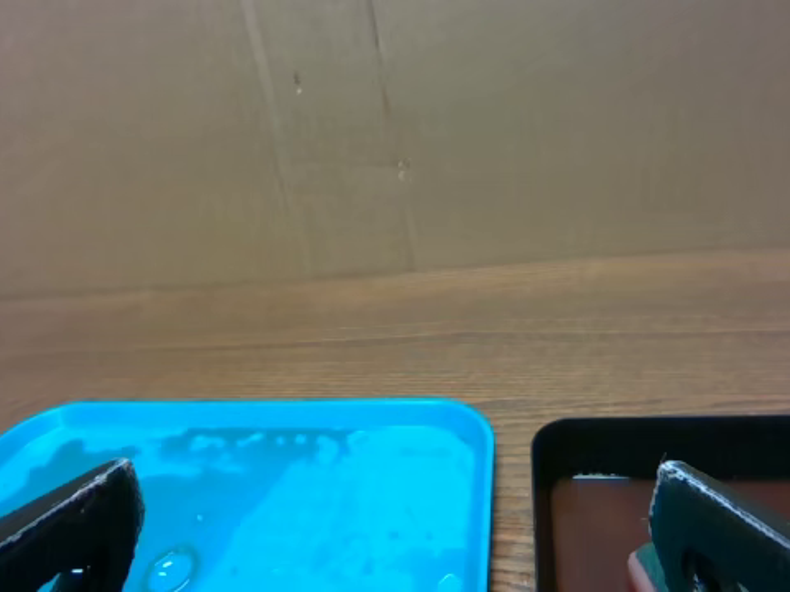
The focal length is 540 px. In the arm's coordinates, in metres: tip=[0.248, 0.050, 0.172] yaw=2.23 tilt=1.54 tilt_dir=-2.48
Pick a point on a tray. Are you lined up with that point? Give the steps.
Tray: at (316, 494)
Going straight down, the gripper lands: below the image
Offset right in the image ~ -0.084 m
Offset up in the image ~ 0.184 m
Image right, in the arm's axes = (cos(yaw), sin(yaw)) = (cos(2.23), sin(2.23)) = (-0.612, 0.790)
Image up, in the arm's axes = (-sin(yaw), cos(yaw)) = (-0.790, -0.612)
Move = offset right * image right + offset up * image up = -0.084 * (-0.612, 0.790) + 0.184 * (-0.790, -0.612) = (-0.094, -0.179) m
Goal = tip + move = (0.248, 0.050) + (-0.094, -0.179) = (0.154, -0.129) m
Length of the move = sqrt((-0.094)**2 + (-0.179)**2) = 0.202 m
Lined up (within 0.02 m)? 0.202 >= 0.02, so no
